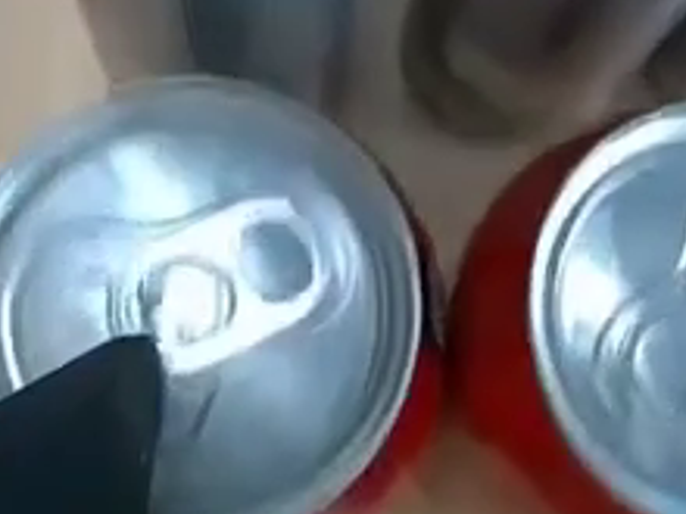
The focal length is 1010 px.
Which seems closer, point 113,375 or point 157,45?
point 113,375

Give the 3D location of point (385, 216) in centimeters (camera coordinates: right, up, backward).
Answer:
(0.5, 0.5, -12.2)

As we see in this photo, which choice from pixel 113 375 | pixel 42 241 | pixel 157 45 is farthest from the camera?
pixel 157 45

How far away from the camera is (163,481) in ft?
0.378

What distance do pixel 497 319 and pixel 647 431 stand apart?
0.023 metres

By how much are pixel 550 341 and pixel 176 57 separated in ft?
0.331

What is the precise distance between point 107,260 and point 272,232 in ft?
0.063

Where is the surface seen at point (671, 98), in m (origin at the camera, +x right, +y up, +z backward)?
(0.084, 0.040, -0.249)

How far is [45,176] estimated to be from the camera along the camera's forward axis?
0.398 feet

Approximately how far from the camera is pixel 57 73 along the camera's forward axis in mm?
403

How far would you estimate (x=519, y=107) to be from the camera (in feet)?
0.744

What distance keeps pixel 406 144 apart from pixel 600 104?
5.2 cm

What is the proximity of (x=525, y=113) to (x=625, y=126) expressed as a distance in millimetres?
104

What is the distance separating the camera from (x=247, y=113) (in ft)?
0.407

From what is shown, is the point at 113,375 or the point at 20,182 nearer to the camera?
the point at 113,375

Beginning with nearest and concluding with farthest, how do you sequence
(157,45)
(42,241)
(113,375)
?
1. (113,375)
2. (42,241)
3. (157,45)

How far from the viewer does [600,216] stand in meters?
0.123

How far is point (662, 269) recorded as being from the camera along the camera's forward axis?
0.122 meters

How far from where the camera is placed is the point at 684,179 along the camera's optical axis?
0.410 ft

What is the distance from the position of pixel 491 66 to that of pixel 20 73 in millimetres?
249

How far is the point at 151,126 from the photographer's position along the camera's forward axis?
0.404 feet

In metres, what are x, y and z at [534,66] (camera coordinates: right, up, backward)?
(0.040, 0.039, -0.204)
